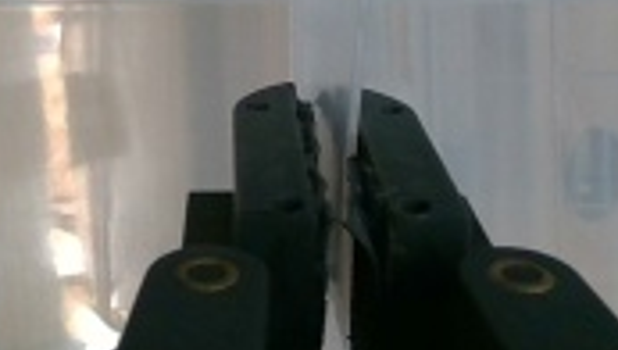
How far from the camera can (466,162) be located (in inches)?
12.97

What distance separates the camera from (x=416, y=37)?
313 millimetres

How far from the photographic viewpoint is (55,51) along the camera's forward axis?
249 millimetres

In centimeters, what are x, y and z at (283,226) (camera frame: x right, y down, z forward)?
(-0.3, 0.5, 8.3)

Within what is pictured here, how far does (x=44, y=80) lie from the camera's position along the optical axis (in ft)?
0.815

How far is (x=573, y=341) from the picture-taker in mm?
68

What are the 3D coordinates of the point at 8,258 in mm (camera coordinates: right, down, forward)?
(-98, 27, 249)

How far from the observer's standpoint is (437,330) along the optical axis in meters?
0.084

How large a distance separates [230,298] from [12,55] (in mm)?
200

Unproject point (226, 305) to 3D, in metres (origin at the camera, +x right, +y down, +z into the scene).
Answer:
(-0.007, 0.012, 0.070)

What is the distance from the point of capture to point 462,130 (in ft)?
1.075

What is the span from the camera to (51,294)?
0.842 feet

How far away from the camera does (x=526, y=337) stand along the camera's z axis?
2.70 inches
